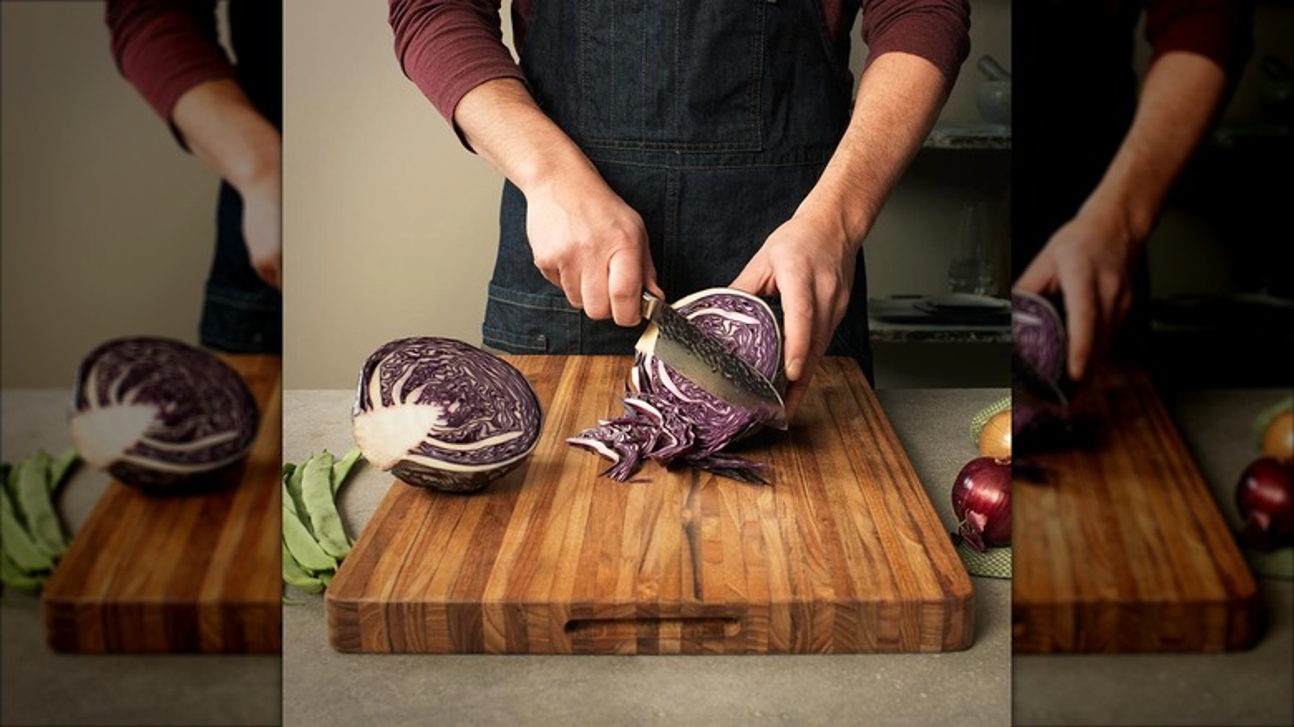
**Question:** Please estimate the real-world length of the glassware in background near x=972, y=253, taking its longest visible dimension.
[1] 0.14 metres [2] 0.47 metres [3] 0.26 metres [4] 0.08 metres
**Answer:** 1

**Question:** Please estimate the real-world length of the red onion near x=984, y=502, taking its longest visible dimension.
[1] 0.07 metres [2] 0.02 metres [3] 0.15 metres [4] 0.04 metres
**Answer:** 1

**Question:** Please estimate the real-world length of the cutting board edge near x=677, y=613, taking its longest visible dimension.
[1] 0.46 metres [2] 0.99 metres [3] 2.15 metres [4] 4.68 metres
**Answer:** 1

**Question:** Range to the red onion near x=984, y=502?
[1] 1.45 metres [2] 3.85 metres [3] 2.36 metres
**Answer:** 1

